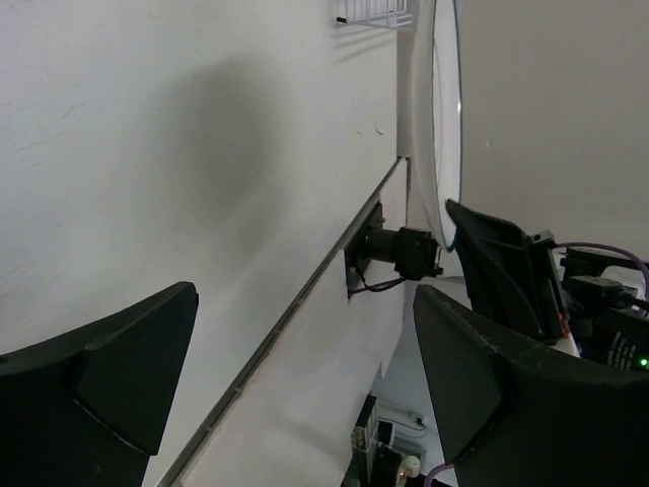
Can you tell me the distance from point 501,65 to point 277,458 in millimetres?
803

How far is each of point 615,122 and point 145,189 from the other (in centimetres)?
83.4

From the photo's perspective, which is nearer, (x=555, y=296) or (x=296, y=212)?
(x=555, y=296)

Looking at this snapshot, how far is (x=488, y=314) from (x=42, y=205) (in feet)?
1.07

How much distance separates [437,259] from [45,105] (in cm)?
59.6

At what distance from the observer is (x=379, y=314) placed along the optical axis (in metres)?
0.99

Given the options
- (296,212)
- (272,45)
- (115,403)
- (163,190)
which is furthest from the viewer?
(296,212)

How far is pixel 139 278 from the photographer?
0.978 feet

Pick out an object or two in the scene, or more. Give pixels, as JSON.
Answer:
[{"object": "white wire dish rack", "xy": [375, 12]}]

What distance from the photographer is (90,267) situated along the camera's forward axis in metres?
0.26

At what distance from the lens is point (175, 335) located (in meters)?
0.13

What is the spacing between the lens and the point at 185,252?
337 millimetres

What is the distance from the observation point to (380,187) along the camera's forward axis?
82.9 centimetres

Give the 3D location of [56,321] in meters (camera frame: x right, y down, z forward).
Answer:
(-0.162, 0.046, 0.245)

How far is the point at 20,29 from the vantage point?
7.97 inches

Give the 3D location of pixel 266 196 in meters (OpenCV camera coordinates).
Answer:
(-0.056, -0.056, 0.437)

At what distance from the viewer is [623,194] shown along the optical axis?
78.2 centimetres
